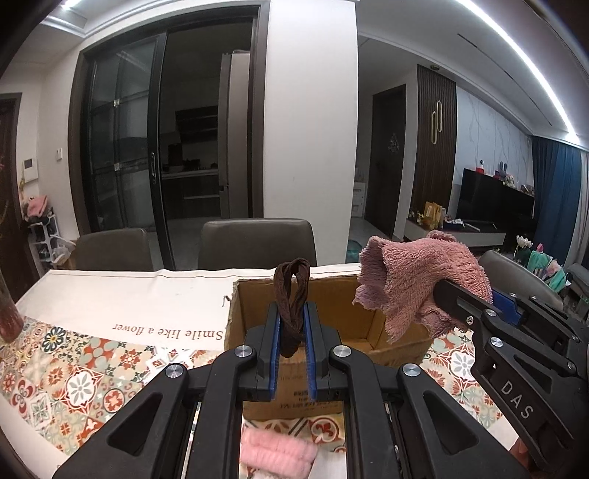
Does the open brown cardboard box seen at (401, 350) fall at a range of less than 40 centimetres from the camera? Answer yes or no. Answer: Yes
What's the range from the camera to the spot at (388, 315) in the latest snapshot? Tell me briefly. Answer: Somewhere near 13.4 centimetres.
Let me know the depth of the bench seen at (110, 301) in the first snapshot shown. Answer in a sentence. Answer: It's roughly 44.9 centimetres from the lens.
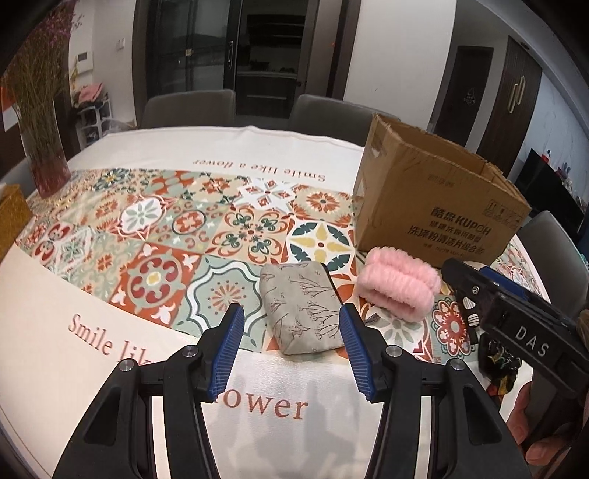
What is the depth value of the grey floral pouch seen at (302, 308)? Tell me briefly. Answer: 20.5 centimetres or so.
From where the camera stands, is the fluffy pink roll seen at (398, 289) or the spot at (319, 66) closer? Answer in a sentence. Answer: The fluffy pink roll seen at (398, 289) is closest.
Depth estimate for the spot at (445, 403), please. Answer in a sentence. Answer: Its depth is about 5.1 centimetres.
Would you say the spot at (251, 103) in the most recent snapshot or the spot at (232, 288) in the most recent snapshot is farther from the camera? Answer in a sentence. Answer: The spot at (251, 103) in the most recent snapshot is deeper.
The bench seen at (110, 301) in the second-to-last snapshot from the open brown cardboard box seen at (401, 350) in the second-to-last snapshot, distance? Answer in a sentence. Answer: It comes to 64.8 centimetres.
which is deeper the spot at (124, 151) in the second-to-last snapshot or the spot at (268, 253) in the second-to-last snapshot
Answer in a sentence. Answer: It would be the spot at (124, 151) in the second-to-last snapshot.
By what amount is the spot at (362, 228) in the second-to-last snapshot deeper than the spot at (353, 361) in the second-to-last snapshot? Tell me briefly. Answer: Looks like 319.3 centimetres.
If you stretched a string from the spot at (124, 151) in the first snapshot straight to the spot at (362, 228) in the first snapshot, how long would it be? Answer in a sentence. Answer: That's roughly 309.0 centimetres.
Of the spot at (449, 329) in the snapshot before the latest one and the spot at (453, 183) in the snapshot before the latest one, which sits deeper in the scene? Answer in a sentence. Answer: The spot at (453, 183) in the snapshot before the latest one sits farther back.
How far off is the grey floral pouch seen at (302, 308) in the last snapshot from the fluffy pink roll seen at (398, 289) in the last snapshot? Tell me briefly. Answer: Best guess: 9.6 centimetres.
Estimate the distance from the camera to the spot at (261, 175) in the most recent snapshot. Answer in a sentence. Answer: That's 39.3 centimetres.
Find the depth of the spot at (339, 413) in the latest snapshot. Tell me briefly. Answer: 15.4 centimetres.
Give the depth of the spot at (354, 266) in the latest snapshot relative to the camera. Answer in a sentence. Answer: It's roughly 27.0 centimetres from the lens.
